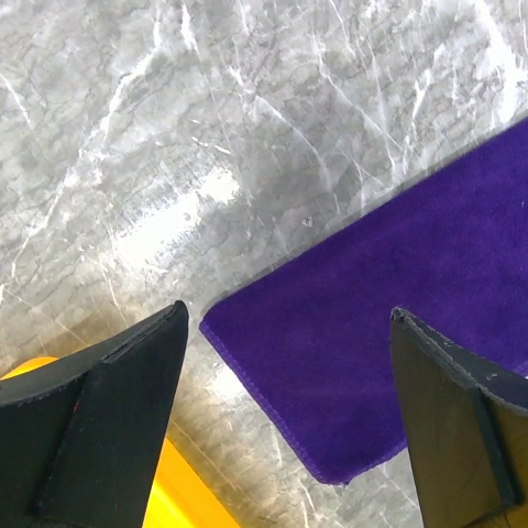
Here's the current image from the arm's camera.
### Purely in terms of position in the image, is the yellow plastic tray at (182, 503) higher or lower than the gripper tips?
lower

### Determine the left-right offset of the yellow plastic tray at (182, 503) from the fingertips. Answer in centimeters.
5.5 centimeters to the left

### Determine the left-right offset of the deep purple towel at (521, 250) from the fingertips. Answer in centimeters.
13.8 centimeters to the right

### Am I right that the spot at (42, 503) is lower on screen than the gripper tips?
yes

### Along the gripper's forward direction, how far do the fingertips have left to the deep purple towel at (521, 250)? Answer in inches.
~3.8 inches

